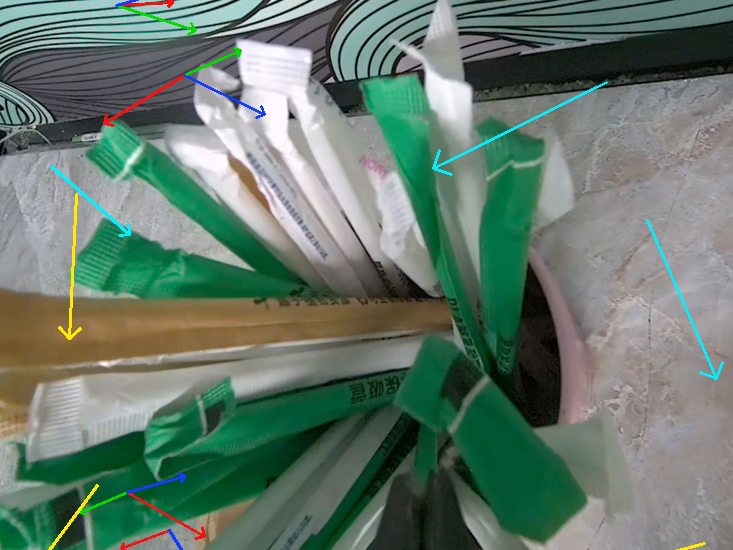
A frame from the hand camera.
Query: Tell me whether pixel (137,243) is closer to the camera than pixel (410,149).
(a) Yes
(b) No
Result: b
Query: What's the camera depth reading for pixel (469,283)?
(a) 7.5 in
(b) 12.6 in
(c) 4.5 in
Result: c
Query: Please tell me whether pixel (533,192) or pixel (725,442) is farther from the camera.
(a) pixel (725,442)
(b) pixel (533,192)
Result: a
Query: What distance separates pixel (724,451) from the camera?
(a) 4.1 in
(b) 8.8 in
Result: b
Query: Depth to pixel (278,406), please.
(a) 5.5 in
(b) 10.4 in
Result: a
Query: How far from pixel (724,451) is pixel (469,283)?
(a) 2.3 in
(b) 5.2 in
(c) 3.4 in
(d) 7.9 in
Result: d
